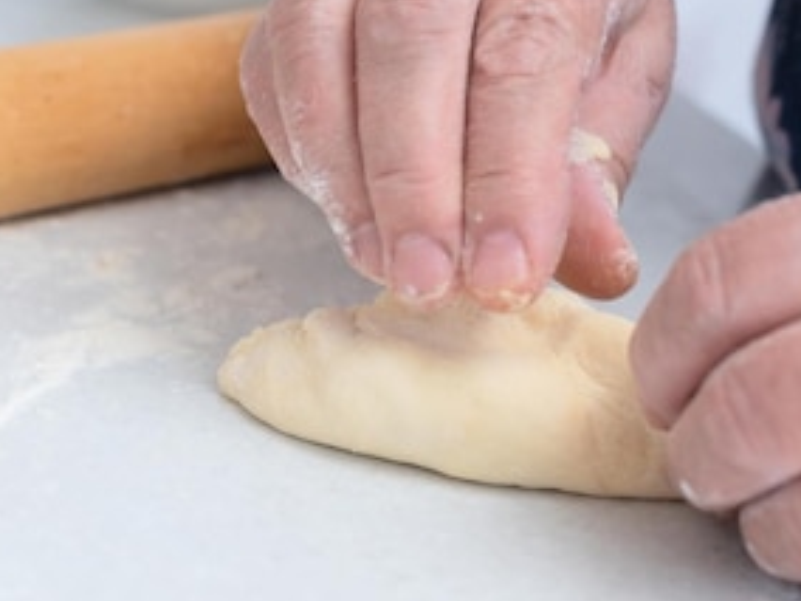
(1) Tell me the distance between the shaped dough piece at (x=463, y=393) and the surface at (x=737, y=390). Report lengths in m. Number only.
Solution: 0.077
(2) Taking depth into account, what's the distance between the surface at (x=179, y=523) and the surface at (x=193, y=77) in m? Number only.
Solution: 0.192
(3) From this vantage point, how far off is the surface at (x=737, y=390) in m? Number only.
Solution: 0.622
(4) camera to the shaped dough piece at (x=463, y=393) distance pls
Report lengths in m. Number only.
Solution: 0.684
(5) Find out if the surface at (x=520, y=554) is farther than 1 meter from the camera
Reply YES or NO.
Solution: NO
